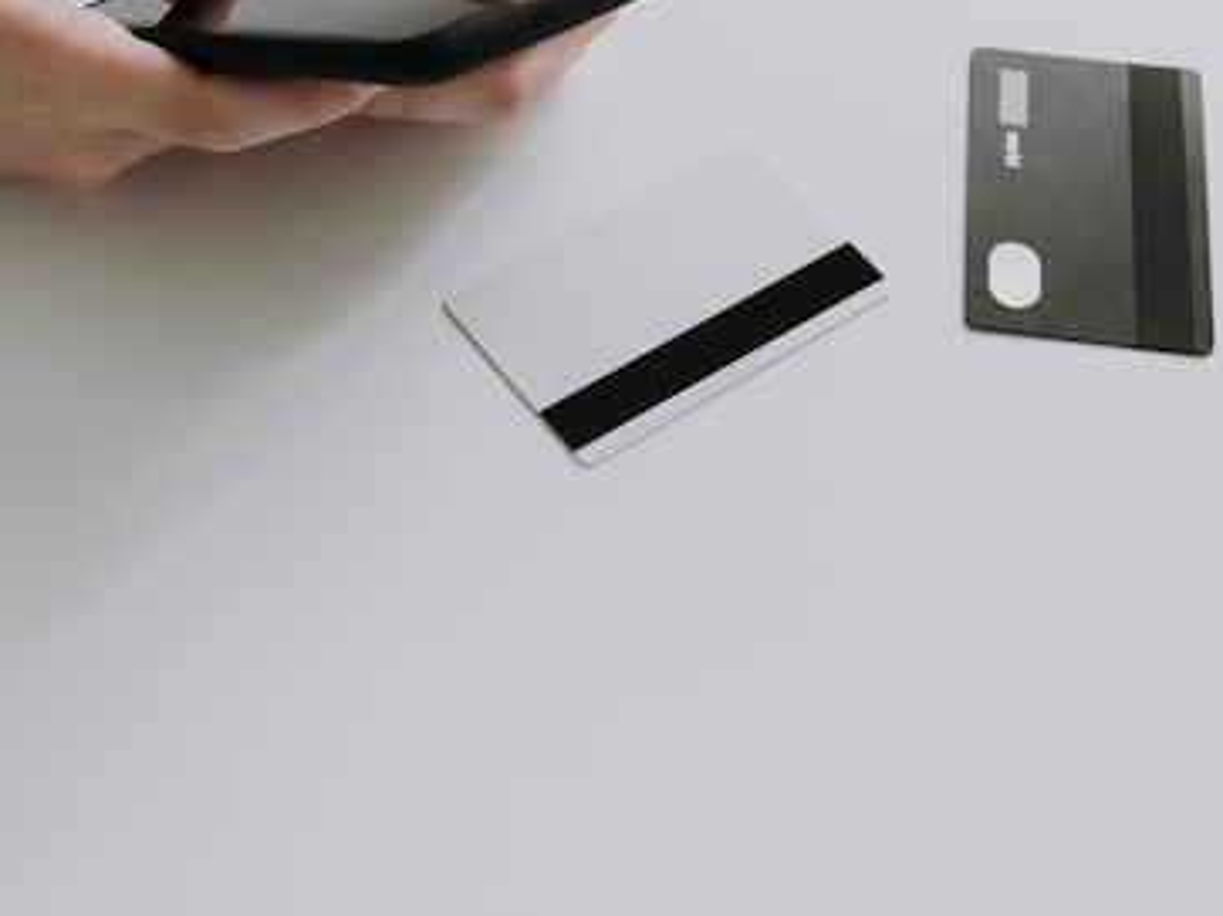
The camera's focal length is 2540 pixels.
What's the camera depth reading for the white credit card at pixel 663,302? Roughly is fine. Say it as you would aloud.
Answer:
Sixty centimetres.
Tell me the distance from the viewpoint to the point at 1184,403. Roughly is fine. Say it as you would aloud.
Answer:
Fifty-six centimetres.
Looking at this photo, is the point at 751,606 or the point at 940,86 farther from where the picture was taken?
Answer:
The point at 940,86.
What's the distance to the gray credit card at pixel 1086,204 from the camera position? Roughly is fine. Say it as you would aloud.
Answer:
Sixty-one centimetres.
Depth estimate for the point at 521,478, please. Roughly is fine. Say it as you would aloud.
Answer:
Fifty-seven centimetres.
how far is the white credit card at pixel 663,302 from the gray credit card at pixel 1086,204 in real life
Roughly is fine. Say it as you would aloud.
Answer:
Ten centimetres.
